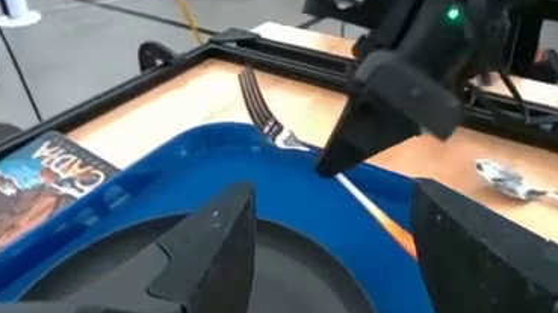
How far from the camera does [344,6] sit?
288 millimetres

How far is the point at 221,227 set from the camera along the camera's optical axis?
3.18 inches

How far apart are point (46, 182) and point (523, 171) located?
0.499 meters

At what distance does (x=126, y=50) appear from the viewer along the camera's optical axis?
3154mm

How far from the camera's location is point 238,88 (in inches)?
27.03

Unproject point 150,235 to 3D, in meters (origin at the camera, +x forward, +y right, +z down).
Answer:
(0.401, -0.103, 0.063)

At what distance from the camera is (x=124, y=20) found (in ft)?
11.917

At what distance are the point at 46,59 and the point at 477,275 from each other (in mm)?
3390

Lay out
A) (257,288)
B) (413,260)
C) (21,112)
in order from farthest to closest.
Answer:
(21,112), (413,260), (257,288)

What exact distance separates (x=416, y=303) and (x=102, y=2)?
422.3cm

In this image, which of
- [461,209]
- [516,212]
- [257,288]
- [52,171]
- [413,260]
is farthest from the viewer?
[52,171]

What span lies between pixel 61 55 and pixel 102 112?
2791 millimetres

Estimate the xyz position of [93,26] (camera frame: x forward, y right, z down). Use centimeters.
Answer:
(354.6, -136.3, -95.6)

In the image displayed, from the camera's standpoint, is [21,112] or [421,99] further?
[21,112]

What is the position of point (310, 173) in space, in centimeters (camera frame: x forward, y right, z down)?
(52.6, 3.4, 1.7)

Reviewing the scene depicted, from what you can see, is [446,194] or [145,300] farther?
[446,194]

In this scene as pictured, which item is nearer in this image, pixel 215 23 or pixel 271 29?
pixel 271 29

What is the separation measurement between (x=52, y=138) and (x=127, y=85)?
5.57 inches

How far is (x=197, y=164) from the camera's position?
1.774ft

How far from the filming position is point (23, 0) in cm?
365.2

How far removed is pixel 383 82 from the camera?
0.781 ft

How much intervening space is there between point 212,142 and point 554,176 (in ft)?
1.218

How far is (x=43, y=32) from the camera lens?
3.438 m
